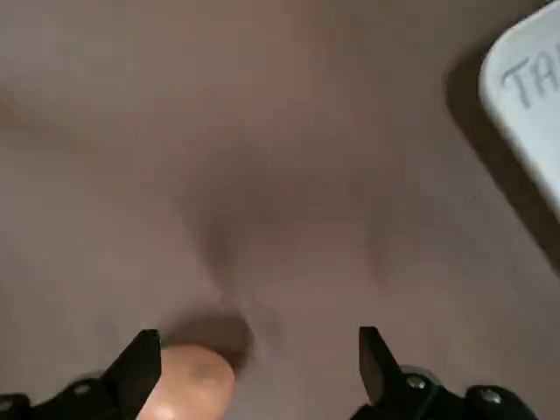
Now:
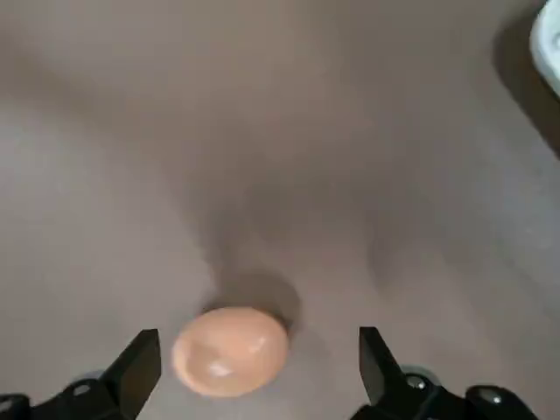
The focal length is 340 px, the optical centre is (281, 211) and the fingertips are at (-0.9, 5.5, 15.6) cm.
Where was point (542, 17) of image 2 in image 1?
[490, 57]
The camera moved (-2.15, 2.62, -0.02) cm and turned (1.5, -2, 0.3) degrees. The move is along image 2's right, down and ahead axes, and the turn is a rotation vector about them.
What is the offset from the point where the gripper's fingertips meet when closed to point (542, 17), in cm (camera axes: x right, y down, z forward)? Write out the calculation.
Same point in image 1: (490, 57)
Lens distortion: small
Corrected for the turn = (490, 57) rotated by (-1.5, 2, -0.3) degrees = (503, 63)
Disparity in y = 63 - 17 = 46 px
Pixels from centre = 63 - 211 = -148 px
Depth = (focal length * move down - pixels from centre * move ahead) / disparity = (340 * 2.62 - (-148) * (-0.02)) / 46 = (890.8 - 2.96) / 46 = 887.84 / 46 = 19.3 cm
Right of the camera = (x - centre x) * depth / focal length = (542 - 281) * 19.3 / 340 = 14.8 cm
Down from the camera = (y - centre y) * depth / focal length = (17 - 211) * 19.3 / 340 = -11.0 cm
From the fingertips = (right, down, depth) - fingertips = (14.8, -11.0, 19.3) - (-0.9, 5.5, 15.6) = (15.7, -16.5, 3.7) cm
Between the fingers? no
